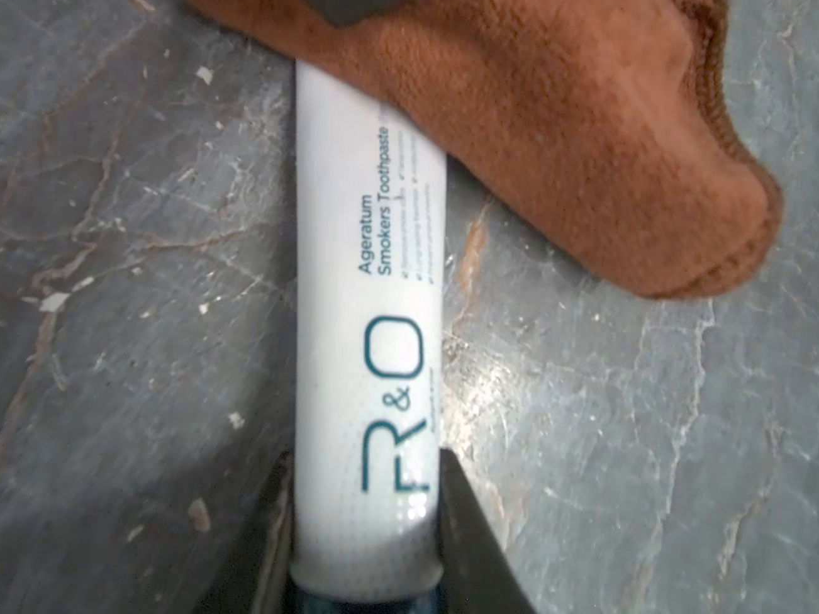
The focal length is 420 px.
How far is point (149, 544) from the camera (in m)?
0.089
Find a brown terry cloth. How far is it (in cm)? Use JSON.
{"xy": [550, 63], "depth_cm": 9.2}
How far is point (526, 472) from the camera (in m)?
0.114
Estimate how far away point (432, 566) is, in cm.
7.2
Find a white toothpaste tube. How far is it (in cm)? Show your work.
Position in the image: (369, 166)
Edges: (298, 332), (441, 333)
Size in pixels = sqrt((441 - 298)^2 + (333 - 332)^2) = 143 px
Physical size ≈ 3.0 cm
Distance = focal length * physical size / size in pixels = 420 * 3.0 / 143 = 8.8 cm
